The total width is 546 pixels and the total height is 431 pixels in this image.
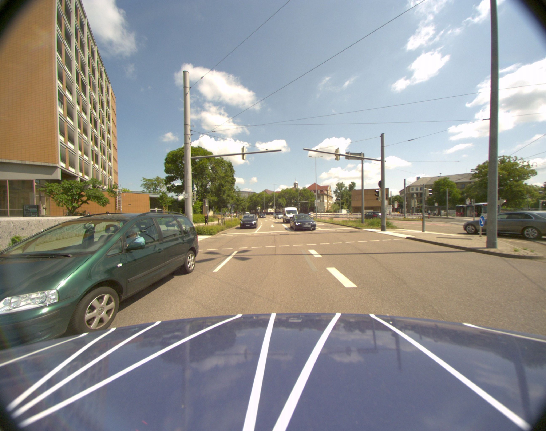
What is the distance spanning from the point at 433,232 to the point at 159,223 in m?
18.1

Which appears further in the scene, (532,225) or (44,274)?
(532,225)

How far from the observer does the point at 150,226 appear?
4081 mm

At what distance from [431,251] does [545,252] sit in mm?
3871

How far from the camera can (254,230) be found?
777 inches

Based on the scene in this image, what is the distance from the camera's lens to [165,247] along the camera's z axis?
4328 millimetres

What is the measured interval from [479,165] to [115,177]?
122361mm

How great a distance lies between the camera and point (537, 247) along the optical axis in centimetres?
824

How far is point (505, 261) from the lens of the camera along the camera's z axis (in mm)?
5938

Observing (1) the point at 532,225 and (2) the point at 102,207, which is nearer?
(1) the point at 532,225

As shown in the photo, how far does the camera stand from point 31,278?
2.39 m

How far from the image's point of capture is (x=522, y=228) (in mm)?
9908

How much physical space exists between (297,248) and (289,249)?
0.41 meters

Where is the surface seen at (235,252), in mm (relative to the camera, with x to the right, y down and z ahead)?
(-1815, 1627, 9027)

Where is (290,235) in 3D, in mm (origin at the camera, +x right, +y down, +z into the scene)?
(1270, 1363, 14651)

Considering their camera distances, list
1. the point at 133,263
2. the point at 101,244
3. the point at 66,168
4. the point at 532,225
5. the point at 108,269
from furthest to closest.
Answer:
the point at 66,168, the point at 532,225, the point at 101,244, the point at 133,263, the point at 108,269

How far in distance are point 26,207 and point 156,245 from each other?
36871 mm

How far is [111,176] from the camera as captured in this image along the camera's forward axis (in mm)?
52338

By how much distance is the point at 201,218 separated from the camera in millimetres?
31556

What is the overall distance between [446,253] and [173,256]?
9.56 meters

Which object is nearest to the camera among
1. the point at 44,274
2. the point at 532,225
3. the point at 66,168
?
the point at 44,274

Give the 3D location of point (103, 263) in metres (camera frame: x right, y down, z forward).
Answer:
(-2.52, 0.68, 2.82)

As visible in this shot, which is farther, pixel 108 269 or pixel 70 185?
pixel 70 185
